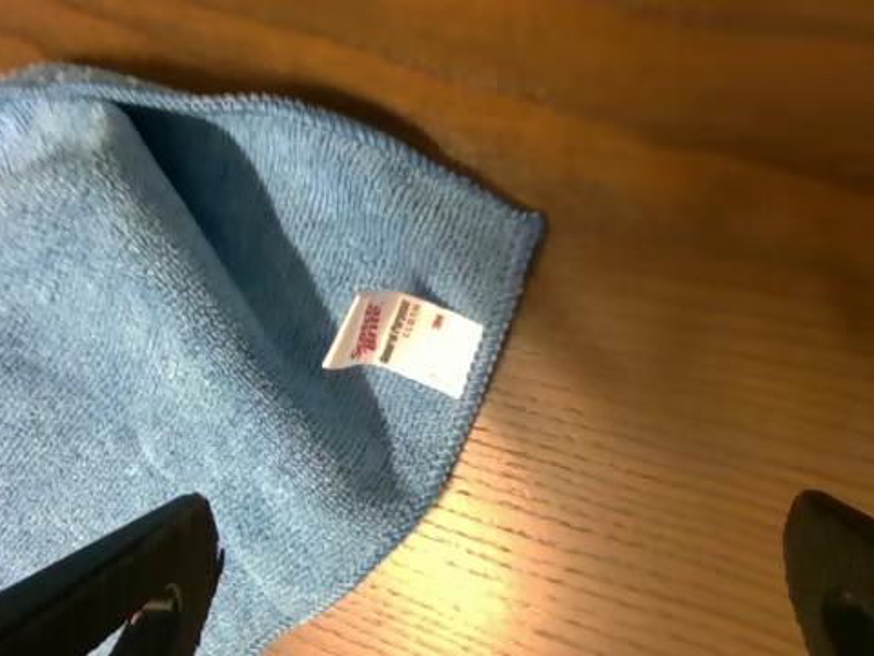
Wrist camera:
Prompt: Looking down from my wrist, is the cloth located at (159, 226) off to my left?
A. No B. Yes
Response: B

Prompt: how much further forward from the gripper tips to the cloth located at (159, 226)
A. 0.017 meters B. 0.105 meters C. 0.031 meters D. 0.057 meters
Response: D

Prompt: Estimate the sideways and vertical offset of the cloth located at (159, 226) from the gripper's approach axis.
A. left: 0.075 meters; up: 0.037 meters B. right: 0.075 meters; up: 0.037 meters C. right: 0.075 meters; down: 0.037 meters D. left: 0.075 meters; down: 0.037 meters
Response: A

